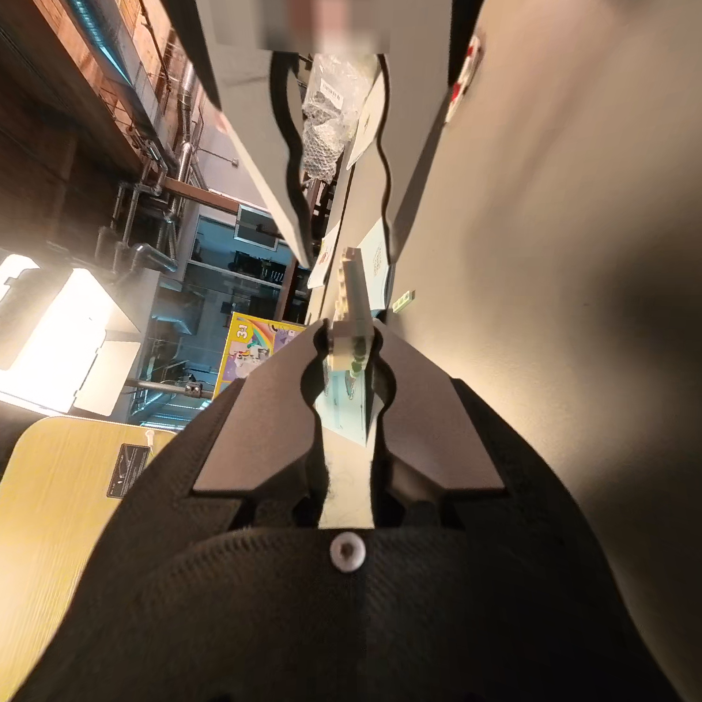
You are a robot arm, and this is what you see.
(1) Which is further into the scene, pixel (30, 659) or pixel (107, 160)?
Solution: pixel (107, 160)
(2) Of the two, pixel (45, 486) and pixel (140, 490), which is closest to the camera?
Solution: pixel (140, 490)
(3) Given pixel (584, 307) and pixel (140, 619), return the one closer to the camera.
Solution: pixel (140, 619)
(4) the depth at pixel (265, 238) in m? No need to be exact. Digits only.
Solution: 2.16
(5) From pixel (584, 307), how far is pixel (265, 238) in m? No need to be exact. Digits only.
Solution: 2.32
